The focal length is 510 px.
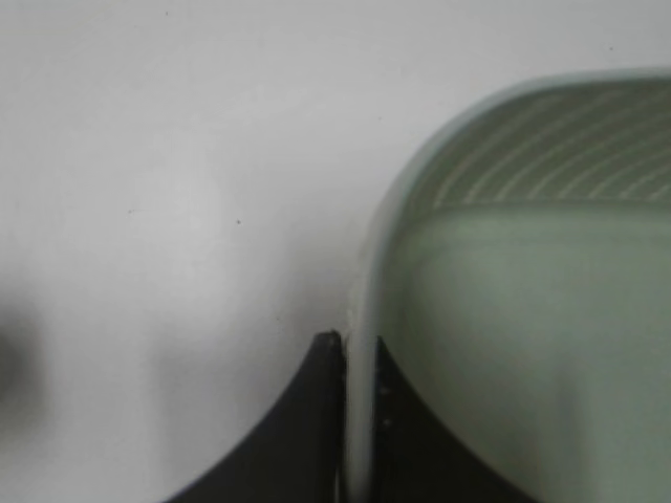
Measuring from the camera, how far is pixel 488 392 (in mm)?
177

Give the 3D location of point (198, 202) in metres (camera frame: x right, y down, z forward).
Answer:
(-0.058, -0.014, 0.212)

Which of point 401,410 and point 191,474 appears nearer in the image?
point 401,410

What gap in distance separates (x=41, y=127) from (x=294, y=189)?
104 mm

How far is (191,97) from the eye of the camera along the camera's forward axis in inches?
8.40

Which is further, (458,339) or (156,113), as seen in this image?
(156,113)

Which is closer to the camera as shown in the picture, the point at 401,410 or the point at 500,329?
the point at 401,410

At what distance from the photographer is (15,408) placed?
204 millimetres

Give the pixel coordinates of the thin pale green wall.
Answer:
[360,399]

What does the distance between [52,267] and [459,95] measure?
0.593 feet

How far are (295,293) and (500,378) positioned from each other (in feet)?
0.28

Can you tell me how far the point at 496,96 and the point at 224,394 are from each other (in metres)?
0.16

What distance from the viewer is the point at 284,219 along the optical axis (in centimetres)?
21.3

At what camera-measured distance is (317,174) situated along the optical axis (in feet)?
0.70

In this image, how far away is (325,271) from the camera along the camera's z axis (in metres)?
0.21

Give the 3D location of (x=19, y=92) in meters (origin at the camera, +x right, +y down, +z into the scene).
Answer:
(-0.129, -0.058, 0.210)

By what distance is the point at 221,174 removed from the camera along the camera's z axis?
21.3 cm

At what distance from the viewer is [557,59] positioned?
22.1 centimetres
